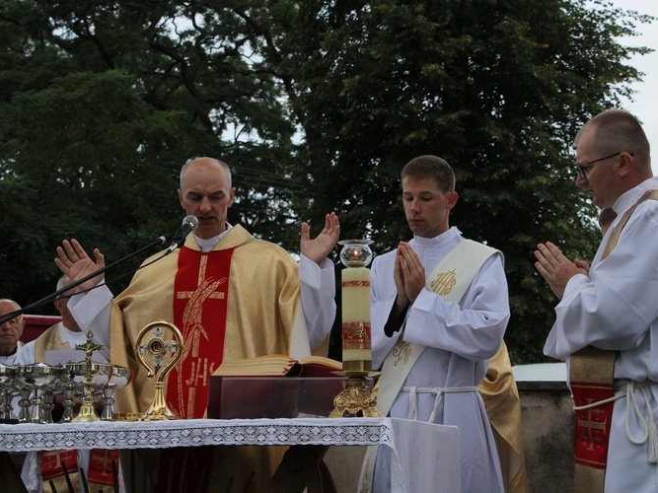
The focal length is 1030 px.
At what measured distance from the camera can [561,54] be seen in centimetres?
1891

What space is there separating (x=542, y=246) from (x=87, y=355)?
1.84 meters

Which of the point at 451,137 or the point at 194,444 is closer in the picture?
the point at 194,444

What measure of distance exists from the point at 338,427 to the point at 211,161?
2.39m

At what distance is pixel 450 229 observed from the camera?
523 centimetres

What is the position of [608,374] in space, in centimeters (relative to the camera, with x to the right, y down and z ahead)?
(104, 48, 381)

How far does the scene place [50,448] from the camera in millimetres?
3344

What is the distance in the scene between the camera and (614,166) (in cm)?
404

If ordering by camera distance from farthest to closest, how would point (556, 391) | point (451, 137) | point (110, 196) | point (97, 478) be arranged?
1. point (110, 196)
2. point (451, 137)
3. point (556, 391)
4. point (97, 478)

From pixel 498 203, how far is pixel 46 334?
1016 centimetres

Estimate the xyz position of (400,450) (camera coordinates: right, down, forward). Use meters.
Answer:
(0.23, 0.67, 3.37)

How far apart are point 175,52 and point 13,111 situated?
579 centimetres

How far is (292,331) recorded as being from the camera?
16.4 feet

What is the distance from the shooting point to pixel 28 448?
3.37 metres

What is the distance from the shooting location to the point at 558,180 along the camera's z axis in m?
17.3

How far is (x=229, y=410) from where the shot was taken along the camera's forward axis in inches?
144

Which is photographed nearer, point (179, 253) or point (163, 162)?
point (179, 253)

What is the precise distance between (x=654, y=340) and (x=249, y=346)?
2.07 m

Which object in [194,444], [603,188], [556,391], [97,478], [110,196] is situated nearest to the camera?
[194,444]

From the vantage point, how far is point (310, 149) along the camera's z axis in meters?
19.9

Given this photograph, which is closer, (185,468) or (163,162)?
(185,468)

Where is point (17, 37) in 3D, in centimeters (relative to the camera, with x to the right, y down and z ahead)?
(-678, -454, 2238)

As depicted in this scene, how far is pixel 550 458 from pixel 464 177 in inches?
389
